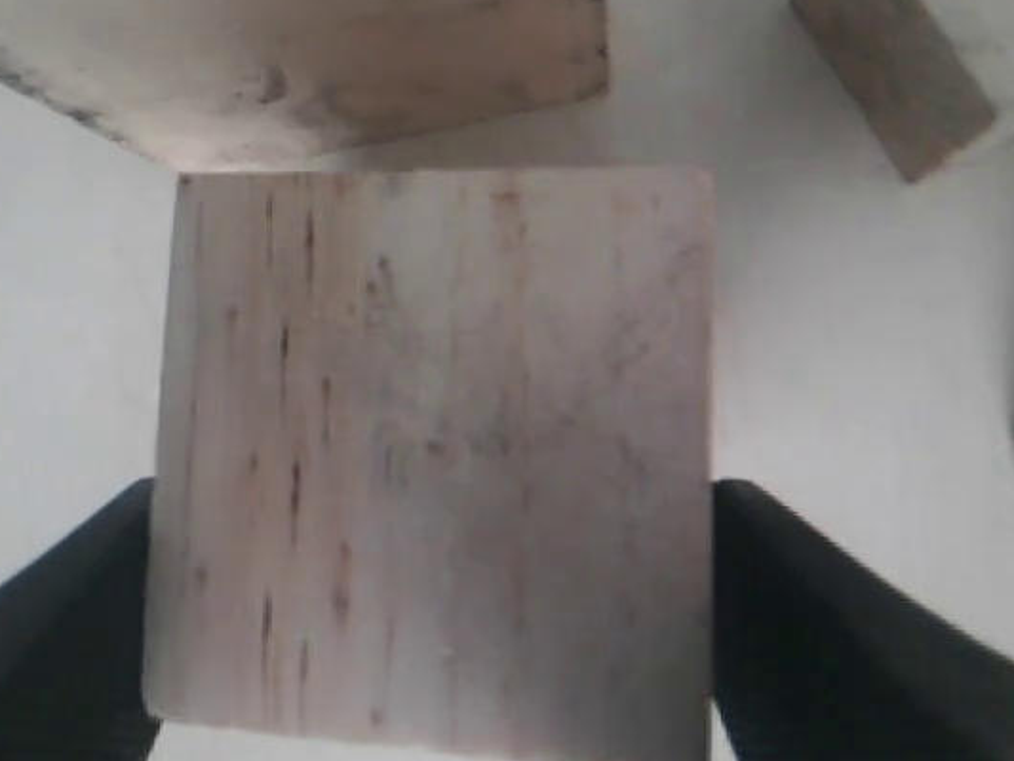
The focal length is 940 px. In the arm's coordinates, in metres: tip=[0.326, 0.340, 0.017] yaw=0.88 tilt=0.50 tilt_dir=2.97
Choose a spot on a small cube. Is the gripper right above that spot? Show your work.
Small cube: at (938, 2)
Where the gripper would land: (452, 547)
Gap right in the image ≈ 0.057 m
Gap up in the image ≈ 0.067 m
Image right, in the arm's axes = (cos(yaw), sin(yaw)) = (cos(0.88), sin(0.88)) = (0.637, 0.771)
Image up, in the arm's axes = (-sin(yaw), cos(yaw)) = (-0.771, 0.637)
Move = gap right * image right + gap up * image up = 0.057 * (0.637, 0.771) + 0.067 * (-0.771, 0.637) = (-0.015, 0.087) m
New position = tip + move = (0.326, 0.340) + (-0.015, 0.087) = (0.311, 0.427) m
Distance to move = sqrt((-0.015)^2 + 0.087^2) = 0.088 m
Lined up (within 0.02 m)? 0.088 >= 0.02, so no
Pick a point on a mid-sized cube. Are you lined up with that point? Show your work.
Mid-sized cube: at (434, 457)
Where the gripper would land: (452, 547)
Gap right in the image ≈ 0.004 m
Gap up in the image ≈ 0.015 m
Image right, in the arm's axes = (cos(yaw), sin(yaw)) = (cos(0.88), sin(0.88)) = (0.637, 0.771)
Image up, in the arm's axes = (-sin(yaw), cos(yaw)) = (-0.771, 0.637)
Move = gap right * image right + gap up * image up = 0.004 * (0.637, 0.771) + 0.015 * (-0.771, 0.637) = (-0.009, 0.013) m
New position = tip + move = (0.326, 0.340) + (-0.009, 0.013) = (0.317, 0.353) m
Distance to move = sqrt((-0.009)^2 + 0.013^2) = 0.016 m
Lined up (within 0.02 m)? 0.016 < 0.02, so yes
